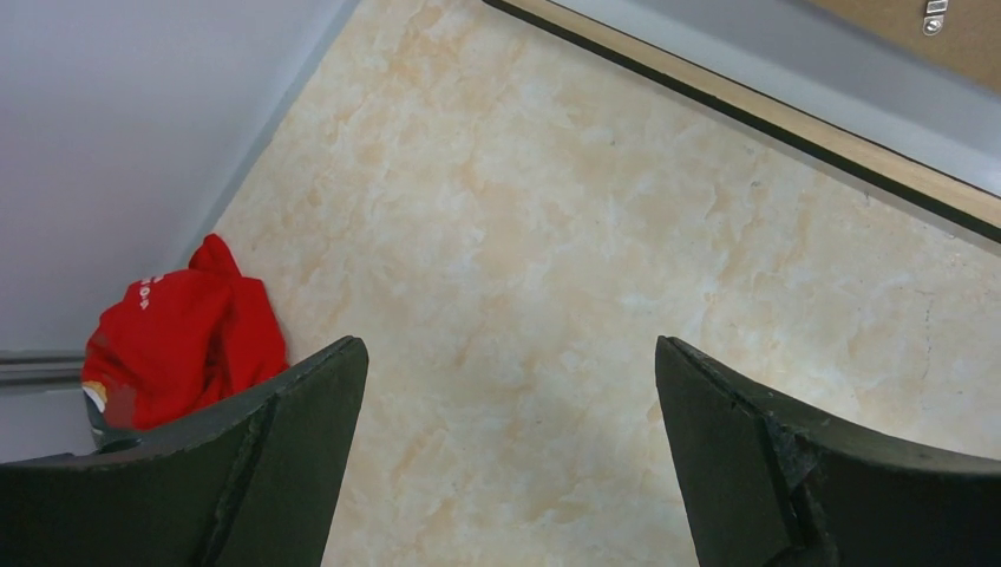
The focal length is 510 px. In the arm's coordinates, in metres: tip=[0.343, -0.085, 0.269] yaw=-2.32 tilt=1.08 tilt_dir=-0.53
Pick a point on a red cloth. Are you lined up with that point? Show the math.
Red cloth: at (185, 343)
Spot straight below the gripper: (637, 361)
Offset right in the picture: about -0.379 m
Offset up in the picture: about 0.016 m
Picture right, in the arm's axes = (cos(yaw), sin(yaw)) = (cos(-2.32), sin(-2.32)) = (-0.681, -0.732)
Picture up, in the arm's axes = (-sin(yaw), cos(yaw)) = (0.732, -0.681)
Move = offset right * picture right + offset up * picture up = -0.379 * (-0.681, -0.732) + 0.016 * (0.732, -0.681) = (0.270, 0.267) m
Target = tip + move = (0.343, -0.085) + (0.270, 0.267) = (0.613, 0.182) m
Distance to move = sqrt(0.270^2 + 0.267^2) = 0.380 m
Lined up (within 0.02 m)? 0.380 >= 0.02, so no
